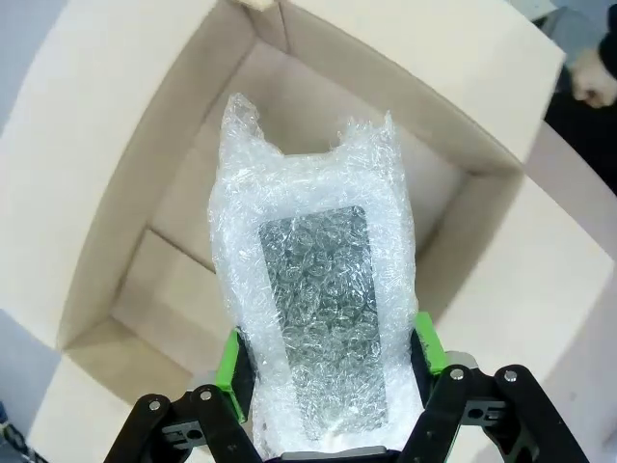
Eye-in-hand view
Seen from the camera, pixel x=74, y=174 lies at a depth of 23 cm.
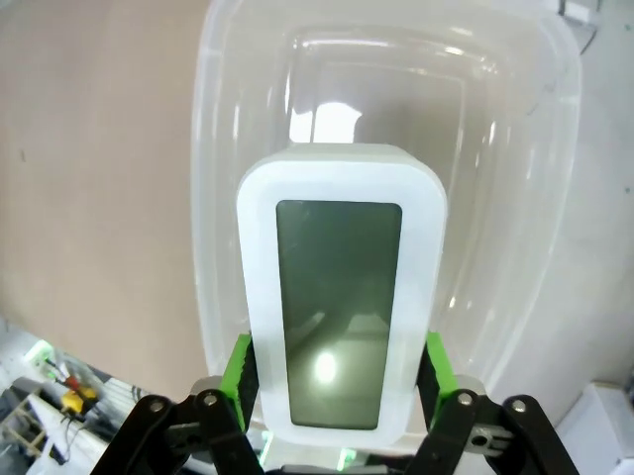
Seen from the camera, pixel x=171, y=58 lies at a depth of 28 cm.
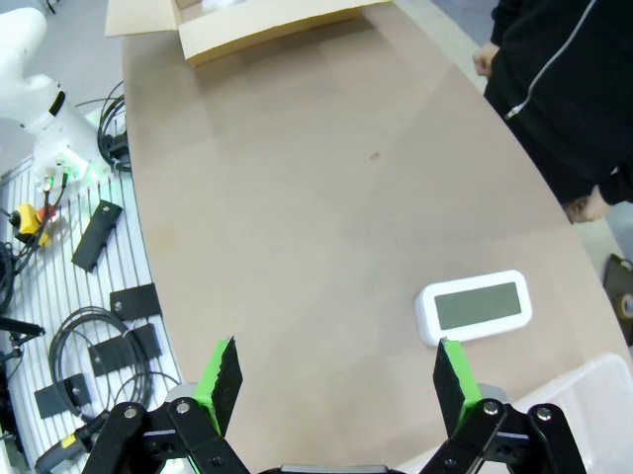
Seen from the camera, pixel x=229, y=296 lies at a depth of 45 cm.
